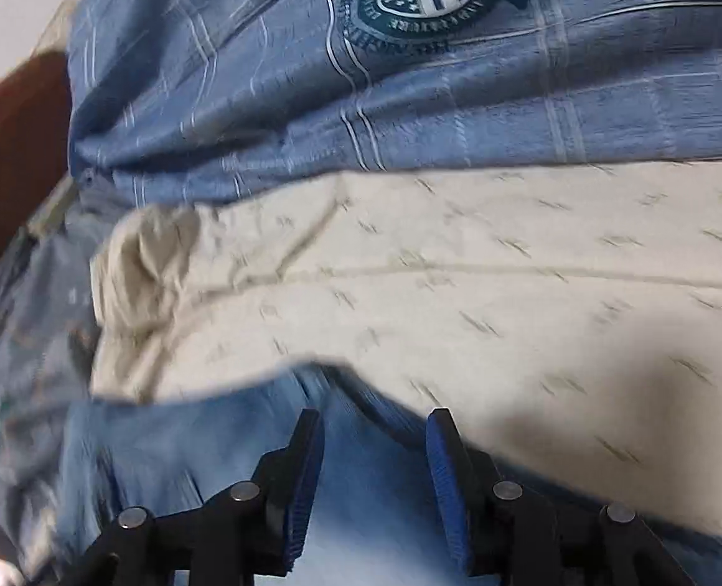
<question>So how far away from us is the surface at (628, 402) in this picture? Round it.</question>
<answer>Around 14 cm.</answer>
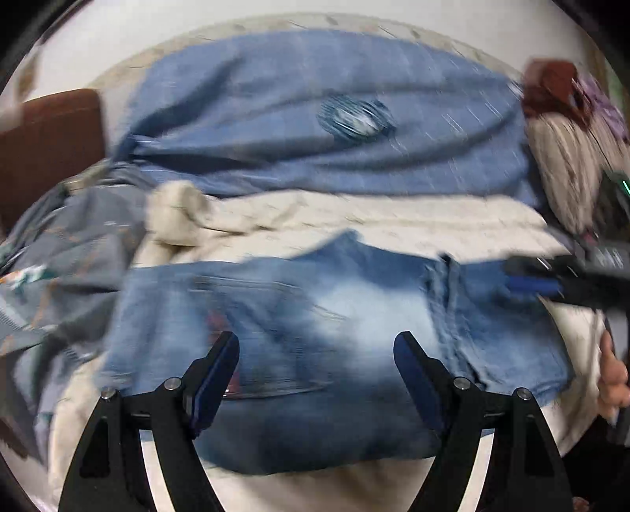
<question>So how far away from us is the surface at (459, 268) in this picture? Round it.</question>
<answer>Around 24 cm.</answer>
